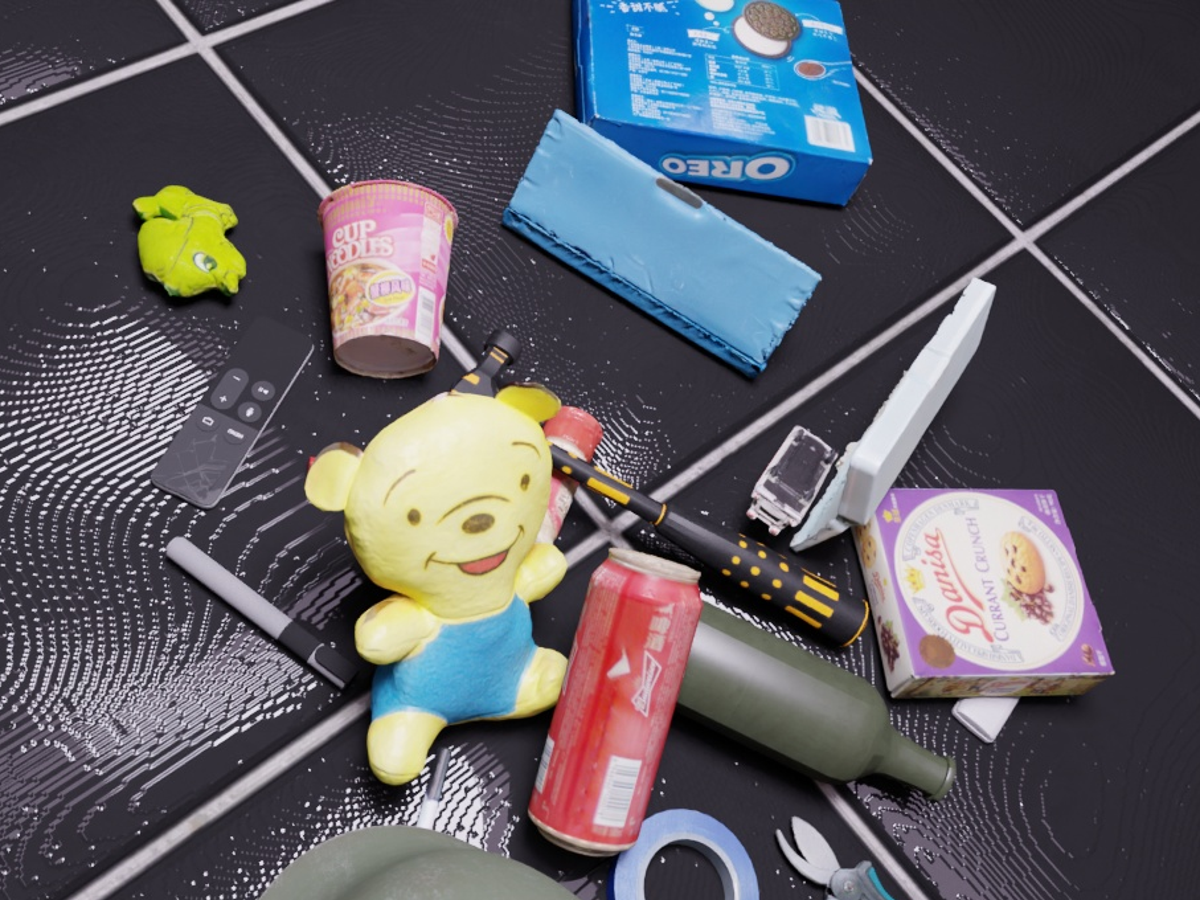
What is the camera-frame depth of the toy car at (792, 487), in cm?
85.9
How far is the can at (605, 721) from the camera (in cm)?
70.4
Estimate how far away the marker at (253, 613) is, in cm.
74.2
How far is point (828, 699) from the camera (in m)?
0.731
